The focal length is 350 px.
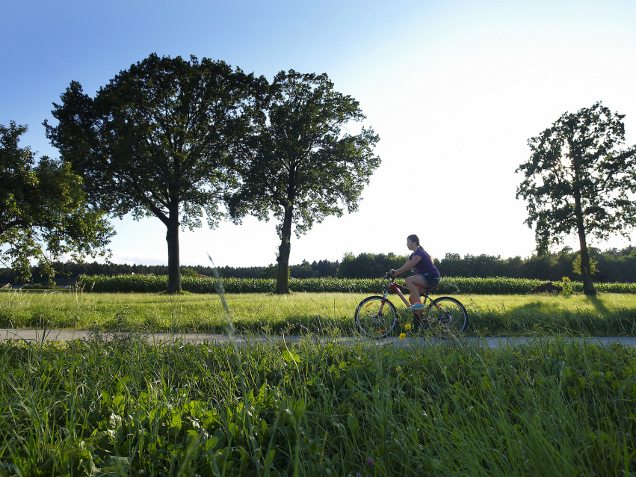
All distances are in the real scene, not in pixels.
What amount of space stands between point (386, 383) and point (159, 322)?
6.08 metres

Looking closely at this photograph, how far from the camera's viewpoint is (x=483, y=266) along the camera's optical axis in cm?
4155

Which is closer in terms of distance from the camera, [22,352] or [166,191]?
[22,352]

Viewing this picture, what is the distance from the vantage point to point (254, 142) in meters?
21.8

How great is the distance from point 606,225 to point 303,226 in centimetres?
1949

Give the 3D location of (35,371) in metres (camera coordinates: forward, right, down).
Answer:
(3.28, -2.54, 1.20)

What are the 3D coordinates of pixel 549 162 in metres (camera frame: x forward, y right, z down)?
(23.26, 15.83, -5.17)

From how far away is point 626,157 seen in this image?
2217 cm

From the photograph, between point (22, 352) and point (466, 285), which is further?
point (466, 285)

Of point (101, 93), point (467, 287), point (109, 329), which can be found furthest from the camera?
point (467, 287)

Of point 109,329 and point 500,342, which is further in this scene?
point 109,329

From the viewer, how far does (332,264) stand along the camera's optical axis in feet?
166

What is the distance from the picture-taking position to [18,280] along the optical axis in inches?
438

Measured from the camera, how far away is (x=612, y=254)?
52.1 m

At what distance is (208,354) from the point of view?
12.8 ft

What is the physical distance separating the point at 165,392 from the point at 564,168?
27.9 m

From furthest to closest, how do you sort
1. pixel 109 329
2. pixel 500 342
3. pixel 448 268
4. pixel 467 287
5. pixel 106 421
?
pixel 448 268 > pixel 467 287 > pixel 109 329 > pixel 500 342 > pixel 106 421

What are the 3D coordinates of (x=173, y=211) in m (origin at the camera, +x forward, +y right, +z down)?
(24.04, -9.64, -1.78)

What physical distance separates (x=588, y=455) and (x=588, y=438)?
291 millimetres

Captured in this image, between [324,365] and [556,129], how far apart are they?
2748 cm

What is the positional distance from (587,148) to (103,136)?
104 feet

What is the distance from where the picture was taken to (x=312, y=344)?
4144 millimetres

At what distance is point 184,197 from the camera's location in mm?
21857
